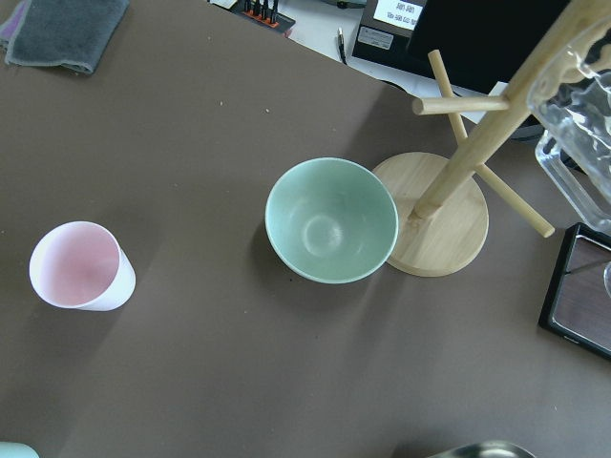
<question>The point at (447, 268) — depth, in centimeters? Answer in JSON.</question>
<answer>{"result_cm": 48.4}</answer>
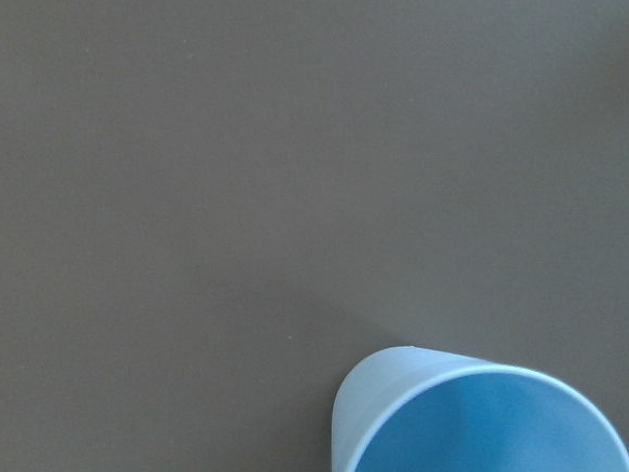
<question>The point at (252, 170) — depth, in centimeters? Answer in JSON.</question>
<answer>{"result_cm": 20.4}</answer>
